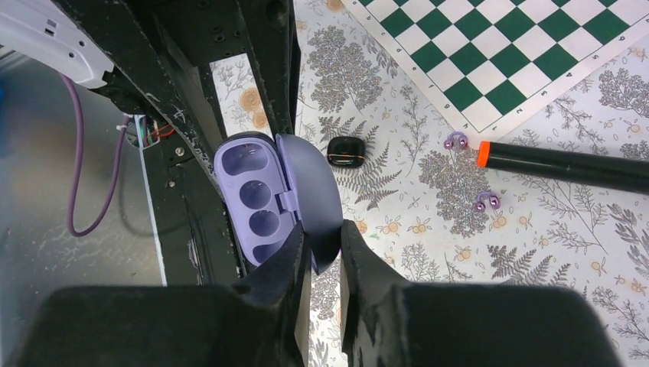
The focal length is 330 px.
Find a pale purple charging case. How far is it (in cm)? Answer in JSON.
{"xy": [275, 180], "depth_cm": 13.8}
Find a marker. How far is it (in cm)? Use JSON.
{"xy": [618, 173], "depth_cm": 35.4}
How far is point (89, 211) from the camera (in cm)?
56.7
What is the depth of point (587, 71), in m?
0.41
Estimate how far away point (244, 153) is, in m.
0.14
